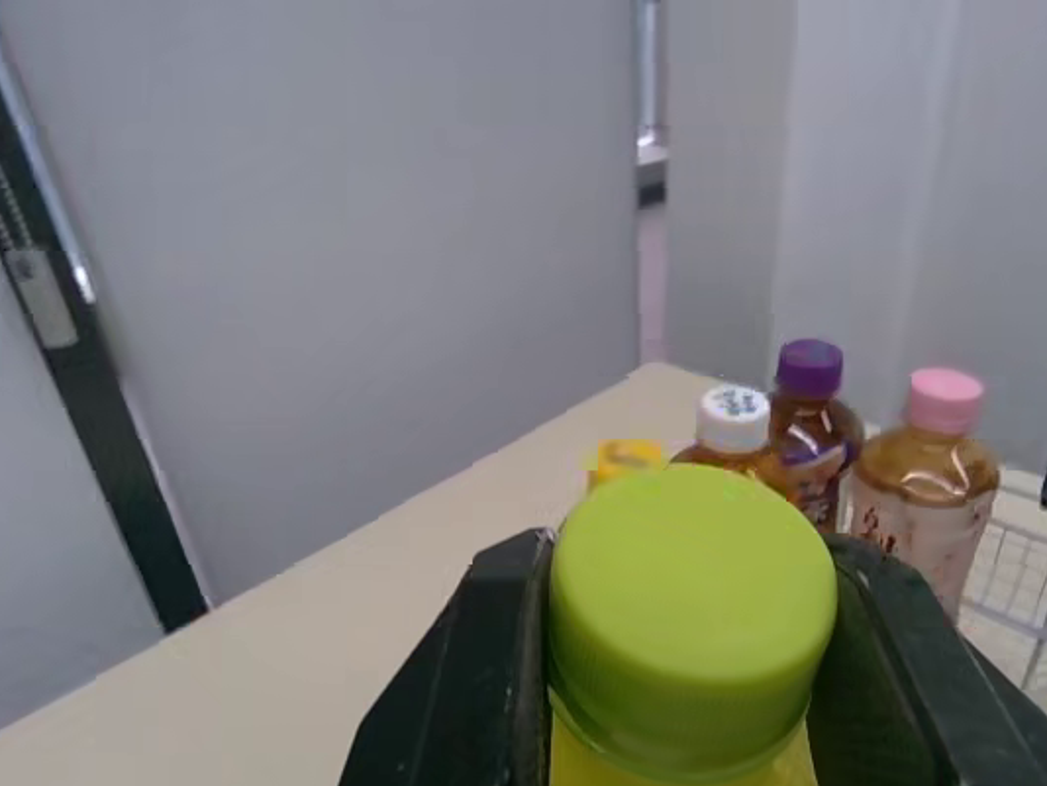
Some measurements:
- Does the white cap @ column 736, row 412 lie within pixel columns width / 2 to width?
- yes
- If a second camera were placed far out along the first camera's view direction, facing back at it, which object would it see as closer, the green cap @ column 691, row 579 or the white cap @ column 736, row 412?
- the white cap
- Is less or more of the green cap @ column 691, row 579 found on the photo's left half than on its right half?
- less
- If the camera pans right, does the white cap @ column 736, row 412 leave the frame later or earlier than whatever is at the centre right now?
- later
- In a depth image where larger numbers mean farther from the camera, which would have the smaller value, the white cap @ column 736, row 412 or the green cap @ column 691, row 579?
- the green cap
